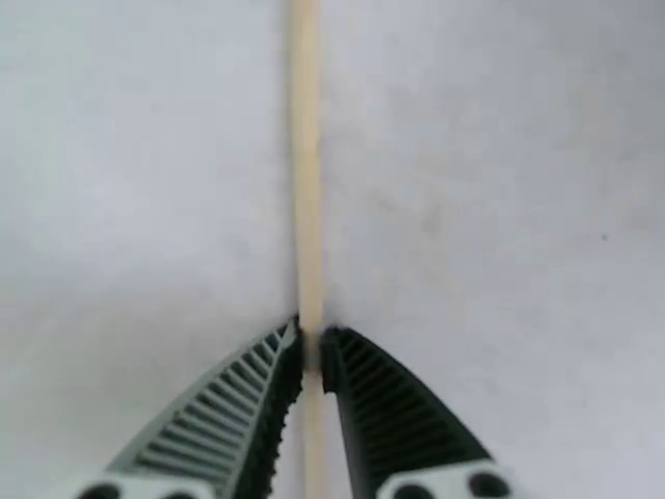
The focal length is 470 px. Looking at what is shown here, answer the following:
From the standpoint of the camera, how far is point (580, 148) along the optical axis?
0.385ft

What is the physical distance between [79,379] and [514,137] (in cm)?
14.0

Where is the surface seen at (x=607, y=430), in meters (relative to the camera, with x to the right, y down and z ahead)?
(0.092, 0.060, 0.157)

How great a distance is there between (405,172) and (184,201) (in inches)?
2.24

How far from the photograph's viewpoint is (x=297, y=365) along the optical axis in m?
0.121

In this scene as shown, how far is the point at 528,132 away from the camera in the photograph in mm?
115

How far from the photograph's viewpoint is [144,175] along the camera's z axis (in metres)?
0.117

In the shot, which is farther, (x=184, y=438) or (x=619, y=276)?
(x=619, y=276)

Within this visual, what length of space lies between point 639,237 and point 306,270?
0.092m

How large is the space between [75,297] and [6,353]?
0.028 meters

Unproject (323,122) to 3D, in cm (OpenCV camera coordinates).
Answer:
(-0.2, -3.1, 11.2)

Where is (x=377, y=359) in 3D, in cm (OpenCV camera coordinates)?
(1.1, 2.6, 11.0)

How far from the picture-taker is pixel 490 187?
12.0cm

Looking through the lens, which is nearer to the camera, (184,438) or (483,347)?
(184,438)

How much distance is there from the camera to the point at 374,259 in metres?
0.127

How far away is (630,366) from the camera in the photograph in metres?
0.146

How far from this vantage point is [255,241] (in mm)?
127

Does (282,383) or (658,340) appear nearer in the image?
(282,383)

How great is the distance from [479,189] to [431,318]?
0.128 ft

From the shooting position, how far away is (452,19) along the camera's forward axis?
10.4 centimetres
